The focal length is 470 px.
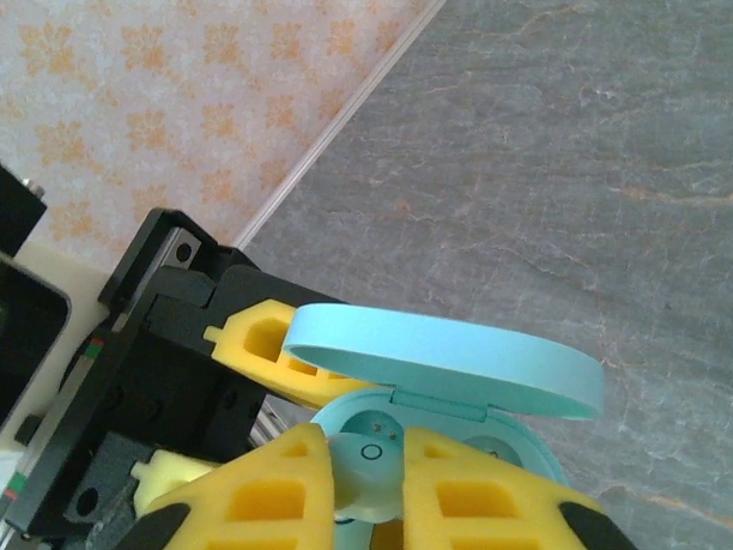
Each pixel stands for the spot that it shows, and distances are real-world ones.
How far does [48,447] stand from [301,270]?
0.47 m

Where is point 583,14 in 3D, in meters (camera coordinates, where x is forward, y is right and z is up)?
(0.542, 0.255, 0.305)

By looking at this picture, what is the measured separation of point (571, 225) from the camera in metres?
0.44

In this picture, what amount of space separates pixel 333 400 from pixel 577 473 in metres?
0.32

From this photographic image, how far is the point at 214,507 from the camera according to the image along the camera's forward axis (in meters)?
0.06

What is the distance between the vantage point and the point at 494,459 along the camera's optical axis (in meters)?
0.08

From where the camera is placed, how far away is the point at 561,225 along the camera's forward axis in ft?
1.47

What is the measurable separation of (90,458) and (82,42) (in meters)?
0.53

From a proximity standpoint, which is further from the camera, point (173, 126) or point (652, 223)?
point (173, 126)

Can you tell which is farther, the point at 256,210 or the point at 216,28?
the point at 256,210

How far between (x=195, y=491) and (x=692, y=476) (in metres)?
0.38

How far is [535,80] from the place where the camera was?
0.53 m

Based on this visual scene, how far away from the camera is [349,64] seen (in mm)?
723

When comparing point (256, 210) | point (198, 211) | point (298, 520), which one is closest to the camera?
point (298, 520)

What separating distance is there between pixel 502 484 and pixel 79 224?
2.097ft

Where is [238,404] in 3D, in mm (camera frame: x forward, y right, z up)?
(161, -44, -44)

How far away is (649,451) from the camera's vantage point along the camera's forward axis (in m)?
0.34

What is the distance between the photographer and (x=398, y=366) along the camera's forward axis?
0.09 m

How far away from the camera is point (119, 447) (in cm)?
11.3

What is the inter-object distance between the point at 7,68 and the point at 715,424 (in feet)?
2.29

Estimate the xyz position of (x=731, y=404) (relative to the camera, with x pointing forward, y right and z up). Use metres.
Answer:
(0.334, 0.265, -0.094)

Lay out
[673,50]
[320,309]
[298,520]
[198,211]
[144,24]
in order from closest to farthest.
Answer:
[298,520], [320,309], [673,50], [144,24], [198,211]
